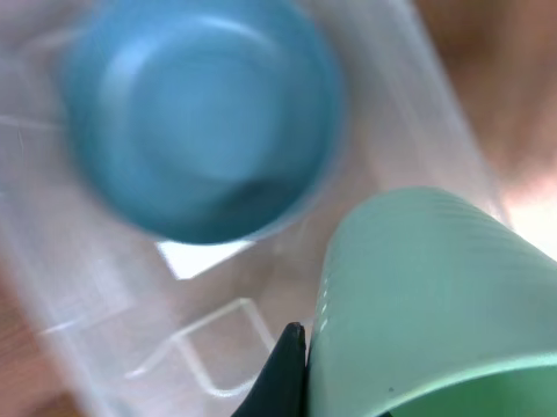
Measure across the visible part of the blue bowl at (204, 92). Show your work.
Real size: about 20.4 cm
Edges: (67, 122), (342, 122)
Size in the image = 342 - 67 = 275 px
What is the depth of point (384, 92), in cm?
37.2
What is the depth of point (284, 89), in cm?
31.2
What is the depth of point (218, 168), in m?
0.33
